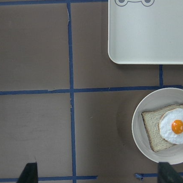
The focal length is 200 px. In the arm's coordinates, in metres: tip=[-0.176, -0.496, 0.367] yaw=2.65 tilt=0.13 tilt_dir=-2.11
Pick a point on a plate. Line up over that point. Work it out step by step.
Plate: pixel (173, 158)
Where the gripper would land: (85, 120)
Gap right in the picture ≈ 0.225 m
Gap up in the picture ≈ -0.103 m
Picture right, in the arm's axes = (cos(yaw), sin(yaw)) = (cos(2.65), sin(2.65)) = (-0.882, 0.472)
Picture up, in the arm's axes = (-sin(yaw), cos(yaw)) = (-0.472, -0.882)
Move = gap right × picture right + gap up × picture up = 0.225 × (-0.882, 0.472) + (-0.103) × (-0.472, -0.882) = (-0.150, 0.197) m
New position = tip + move = (-0.176, -0.496) + (-0.150, 0.197) = (-0.326, -0.299) m
Distance to move = √((-0.150)² + 0.197²) = 0.248 m
Already lined up (within 0.02 m)? 0.248 ≥ 0.02, so no
